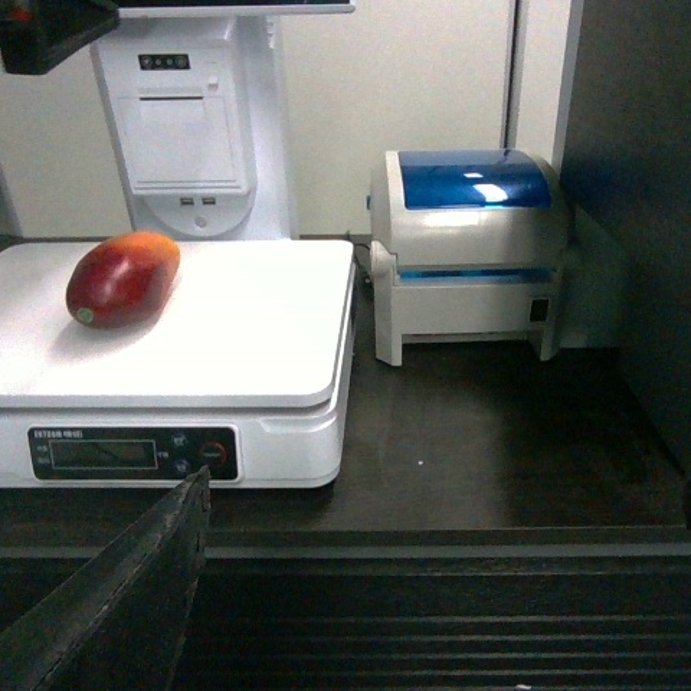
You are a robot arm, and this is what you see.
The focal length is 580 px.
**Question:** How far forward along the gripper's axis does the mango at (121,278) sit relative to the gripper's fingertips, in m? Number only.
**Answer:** 0.292

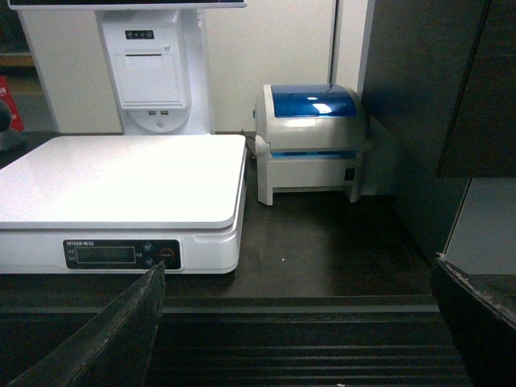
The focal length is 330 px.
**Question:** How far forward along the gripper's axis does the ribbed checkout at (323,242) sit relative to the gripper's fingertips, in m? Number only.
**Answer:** 0.291

